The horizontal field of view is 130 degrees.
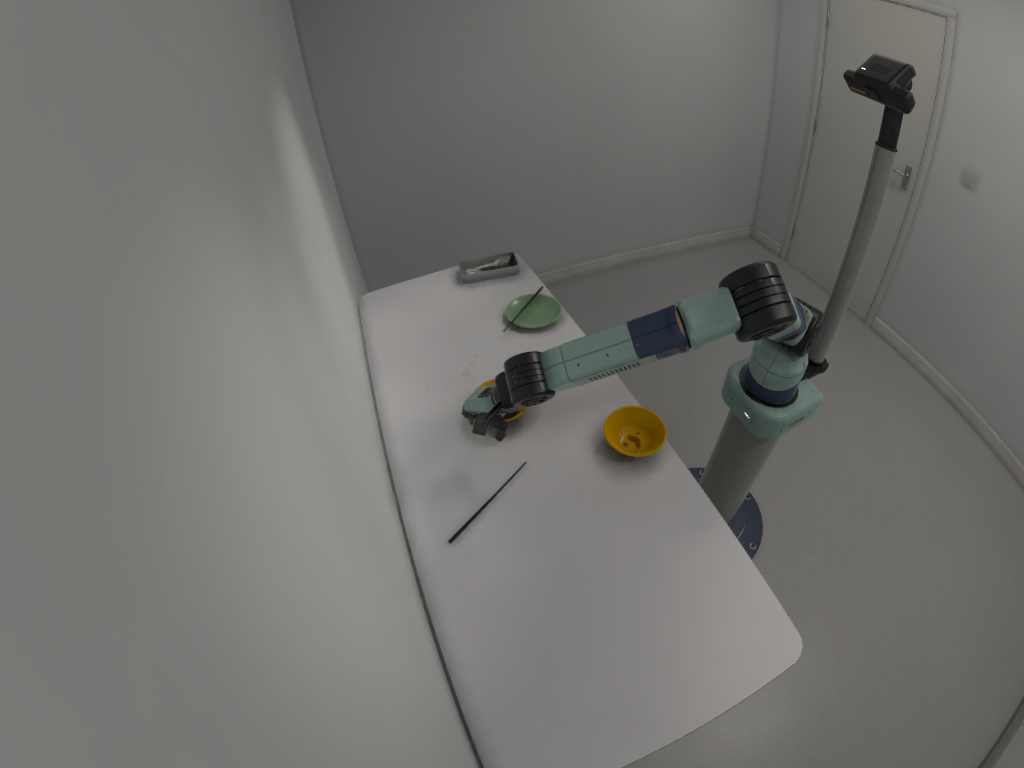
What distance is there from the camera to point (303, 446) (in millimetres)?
429

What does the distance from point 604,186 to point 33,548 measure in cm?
273.4

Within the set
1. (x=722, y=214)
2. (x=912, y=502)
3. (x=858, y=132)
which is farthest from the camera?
(x=722, y=214)

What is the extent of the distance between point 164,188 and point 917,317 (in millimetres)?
3123

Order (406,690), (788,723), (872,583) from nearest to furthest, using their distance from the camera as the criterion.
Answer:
(406,690), (788,723), (872,583)

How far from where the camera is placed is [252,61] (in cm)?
53.4

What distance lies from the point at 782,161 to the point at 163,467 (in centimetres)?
348.3

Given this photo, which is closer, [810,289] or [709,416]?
[709,416]

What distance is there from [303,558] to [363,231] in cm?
210.6

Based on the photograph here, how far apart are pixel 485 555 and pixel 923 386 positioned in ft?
8.916

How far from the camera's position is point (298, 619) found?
0.852ft

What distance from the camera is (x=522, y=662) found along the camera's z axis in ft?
2.189

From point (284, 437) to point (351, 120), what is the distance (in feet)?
6.270

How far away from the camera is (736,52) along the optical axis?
6.594 feet

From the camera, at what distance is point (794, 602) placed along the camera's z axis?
4.201 feet

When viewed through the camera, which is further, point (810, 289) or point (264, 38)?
point (810, 289)

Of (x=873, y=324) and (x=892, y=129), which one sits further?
(x=873, y=324)

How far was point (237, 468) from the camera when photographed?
26.0 cm

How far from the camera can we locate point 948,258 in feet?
5.077

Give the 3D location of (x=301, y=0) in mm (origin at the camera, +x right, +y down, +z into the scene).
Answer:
(-886, -1613, 1253)

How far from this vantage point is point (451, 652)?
68.8 cm

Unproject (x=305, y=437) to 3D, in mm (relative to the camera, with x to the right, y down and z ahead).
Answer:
(-222, 58, 447)

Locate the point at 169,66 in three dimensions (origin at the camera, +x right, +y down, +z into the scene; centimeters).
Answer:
(-28.5, -26.4, 22.9)
